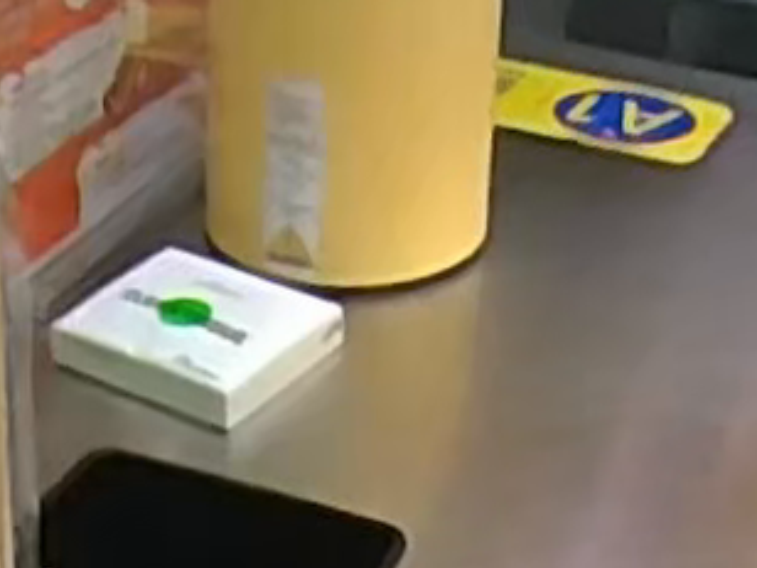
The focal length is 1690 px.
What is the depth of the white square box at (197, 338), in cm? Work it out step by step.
Endpoints: (50, 347), (343, 314)
Real size ≈ 13.2 cm
Size in the image = √((343 − 50)² + (347 − 314)²) = 295 px
Distance from the camera = focal length × real size ÷ size in the image = 1690 × 13.2 ÷ 295 = 75.6 cm
